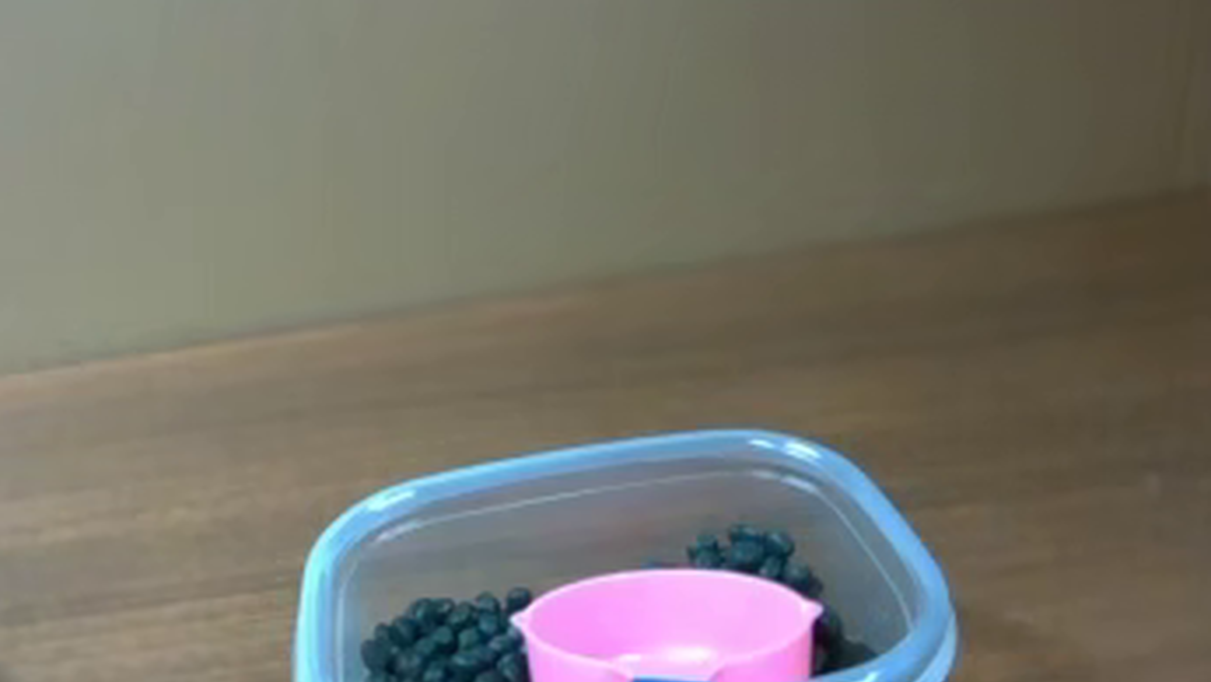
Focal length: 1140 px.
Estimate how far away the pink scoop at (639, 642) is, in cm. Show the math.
True span ≈ 7.5 cm
Opposite edges: (530, 663), (819, 610)
Apparent span = √((819 - 530)² + (663 - 610)²) = 294 px
Distance = focal length · true span / apparent span = 1140 · 7.5 / 294 = 29.1 cm
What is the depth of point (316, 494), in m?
0.48
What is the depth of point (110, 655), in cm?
40.1
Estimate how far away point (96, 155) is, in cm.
58.8
